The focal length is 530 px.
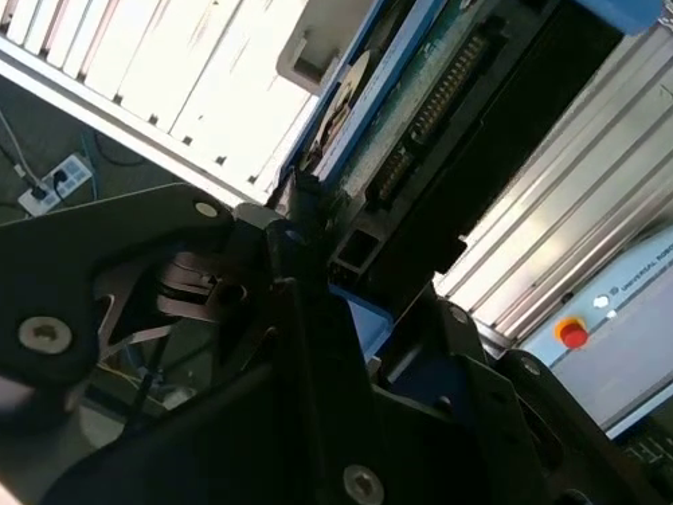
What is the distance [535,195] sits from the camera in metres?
0.602

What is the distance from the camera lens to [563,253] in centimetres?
64.1

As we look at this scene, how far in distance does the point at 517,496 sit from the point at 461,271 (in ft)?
1.913

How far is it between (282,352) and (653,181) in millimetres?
631

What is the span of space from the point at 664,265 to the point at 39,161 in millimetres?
1438

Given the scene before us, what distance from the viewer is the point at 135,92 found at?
0.529m

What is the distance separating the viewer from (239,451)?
71mm

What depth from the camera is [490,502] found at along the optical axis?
0.076 metres

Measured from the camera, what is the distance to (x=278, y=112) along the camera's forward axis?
21.43 inches

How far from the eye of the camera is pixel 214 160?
56.8cm

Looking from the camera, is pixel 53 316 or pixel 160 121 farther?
pixel 160 121

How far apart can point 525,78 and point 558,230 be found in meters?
0.564

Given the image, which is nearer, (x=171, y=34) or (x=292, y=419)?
(x=292, y=419)

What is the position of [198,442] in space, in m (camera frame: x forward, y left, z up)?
(0.069, 0.018, -0.025)

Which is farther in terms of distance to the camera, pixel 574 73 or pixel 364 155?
pixel 364 155

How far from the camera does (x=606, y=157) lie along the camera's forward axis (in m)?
0.582

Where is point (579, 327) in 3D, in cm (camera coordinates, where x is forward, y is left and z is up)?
(63.0, -28.4, -8.7)
